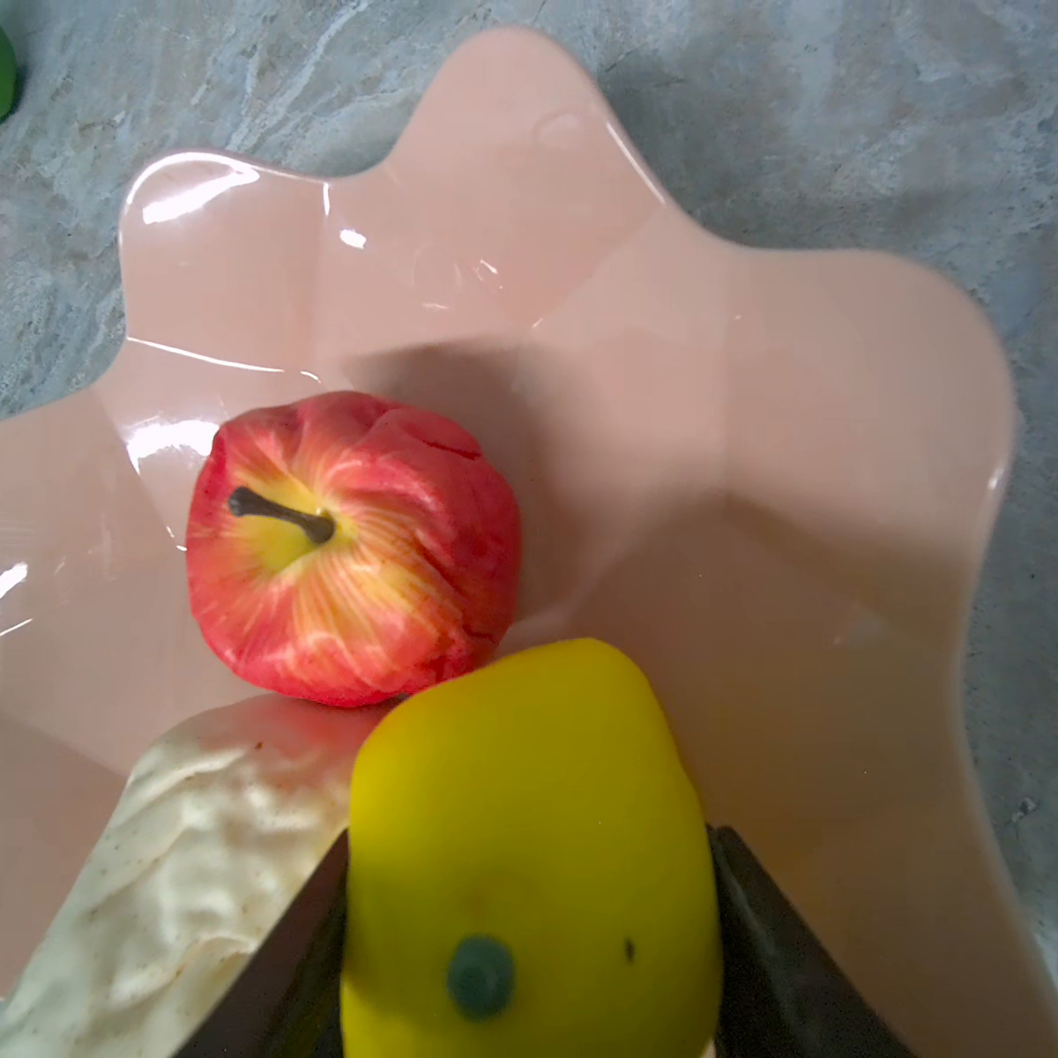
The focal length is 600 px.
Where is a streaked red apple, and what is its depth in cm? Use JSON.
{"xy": [353, 550], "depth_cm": 10.7}
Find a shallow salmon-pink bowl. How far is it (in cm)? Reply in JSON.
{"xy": [765, 413], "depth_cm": 10.2}
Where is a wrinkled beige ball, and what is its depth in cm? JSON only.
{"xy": [177, 852], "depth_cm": 11.2}
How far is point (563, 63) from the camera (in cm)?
11.1
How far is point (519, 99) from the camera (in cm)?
11.8
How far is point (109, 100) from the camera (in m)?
0.29
